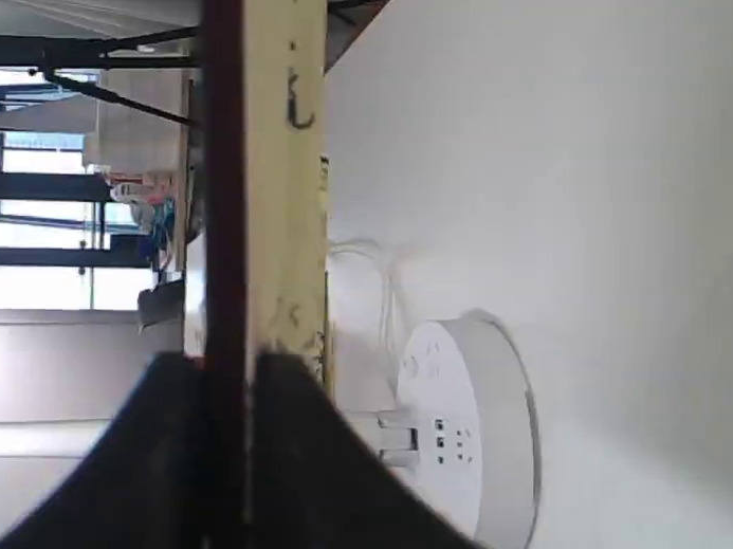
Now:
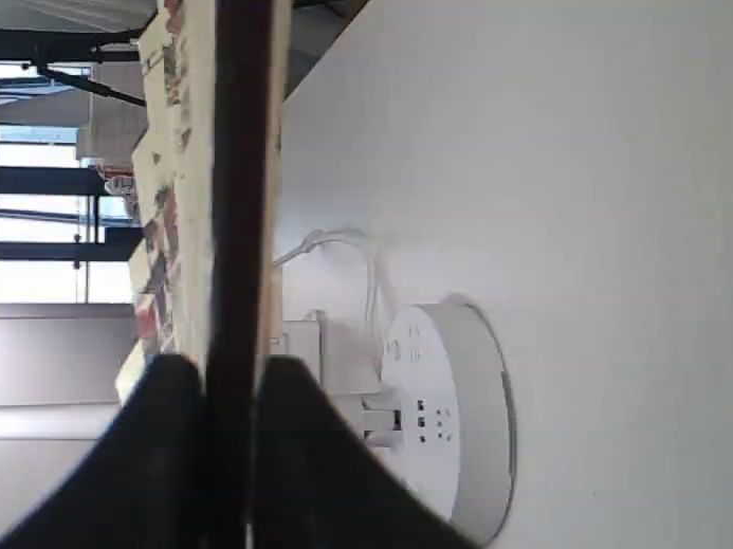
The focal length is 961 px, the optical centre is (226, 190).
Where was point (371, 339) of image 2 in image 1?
[386, 353]
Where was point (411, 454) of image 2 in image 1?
[429, 475]
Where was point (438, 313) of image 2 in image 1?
[458, 329]
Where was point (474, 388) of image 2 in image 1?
[496, 409]
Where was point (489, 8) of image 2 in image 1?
[512, 13]
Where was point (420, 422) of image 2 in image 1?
[438, 442]
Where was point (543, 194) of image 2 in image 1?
[570, 206]
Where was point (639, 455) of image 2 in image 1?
[677, 484]
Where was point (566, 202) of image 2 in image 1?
[596, 215]
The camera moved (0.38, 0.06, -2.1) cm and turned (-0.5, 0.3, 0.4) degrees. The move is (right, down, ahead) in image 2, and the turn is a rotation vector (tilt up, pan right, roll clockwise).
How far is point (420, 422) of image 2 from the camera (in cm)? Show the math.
In image 1: (438, 442)
Lens distortion: small
With the camera's turn undone = (438, 442) rotated by (0.5, -0.3, -0.4) degrees = (434, 431)
Parallax in x = 434 - 420 = 14 px
Pixels from centre = 434 - 226 = 208 px
Depth = (focal length * move right - pixels from centre * move ahead) / parallax = (961 * 0.38 - 208 * (-2.1)) / 14 = (365.18 - (-436.8)) / 14 = 801.98 / 14 = 57.3 cm
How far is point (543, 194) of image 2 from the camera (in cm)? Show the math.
In image 1: (570, 206)
Lens distortion: small
With the camera's turn undone = (570, 206) rotated by (0.5, -0.3, -0.4) degrees = (564, 195)
Parallax in x = 564 - 543 = 21 px
Pixels from centre = 564 - 226 = 338 px
Depth = (focal length * move right - pixels from centre * move ahead) / parallax = (961 * 0.38 - 338 * (-2.1)) / 21 = (365.18 - (-709.8)) / 21 = 1074.98 / 21 = 51.2 cm
